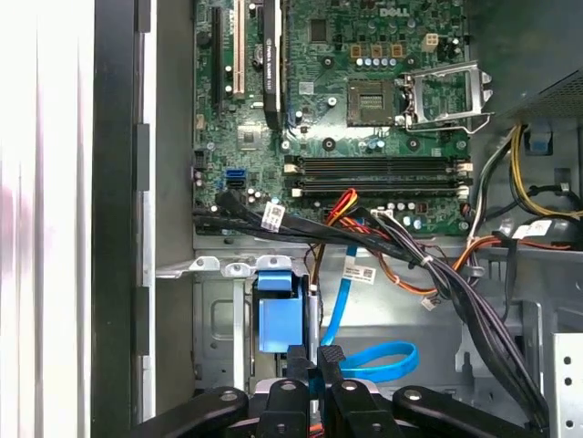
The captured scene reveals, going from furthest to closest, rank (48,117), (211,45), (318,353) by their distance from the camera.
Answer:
(48,117)
(211,45)
(318,353)

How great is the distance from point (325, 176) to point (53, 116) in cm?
26.6

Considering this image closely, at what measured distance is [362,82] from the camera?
12.72 inches

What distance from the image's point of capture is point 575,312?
201mm

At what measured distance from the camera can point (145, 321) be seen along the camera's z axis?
6.56 inches

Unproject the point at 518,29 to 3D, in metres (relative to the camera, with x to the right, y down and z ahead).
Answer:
(0.168, -0.141, 0.261)

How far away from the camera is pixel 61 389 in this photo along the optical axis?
13.16 inches

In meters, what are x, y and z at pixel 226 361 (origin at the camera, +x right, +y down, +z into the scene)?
(-0.057, 0.126, 0.328)

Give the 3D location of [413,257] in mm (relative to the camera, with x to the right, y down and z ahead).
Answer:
(89, 25, 261)

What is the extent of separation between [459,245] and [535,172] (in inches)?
3.88

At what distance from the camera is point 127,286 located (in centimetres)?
16.2

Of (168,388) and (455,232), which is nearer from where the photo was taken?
(168,388)

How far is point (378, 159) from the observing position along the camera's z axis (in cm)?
31.3

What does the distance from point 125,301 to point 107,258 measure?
0.069 ft

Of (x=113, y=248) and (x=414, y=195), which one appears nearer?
(x=113, y=248)

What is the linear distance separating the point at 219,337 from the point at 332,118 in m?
0.222

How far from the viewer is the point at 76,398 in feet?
1.095

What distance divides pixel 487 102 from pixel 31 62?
0.419 metres

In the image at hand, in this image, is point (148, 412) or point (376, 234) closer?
point (148, 412)

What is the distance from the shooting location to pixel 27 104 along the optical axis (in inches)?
13.47

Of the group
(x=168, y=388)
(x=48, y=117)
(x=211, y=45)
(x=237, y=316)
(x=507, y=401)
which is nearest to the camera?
(x=237, y=316)

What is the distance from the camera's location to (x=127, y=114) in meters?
0.164

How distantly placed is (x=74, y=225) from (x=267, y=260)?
25.2 cm
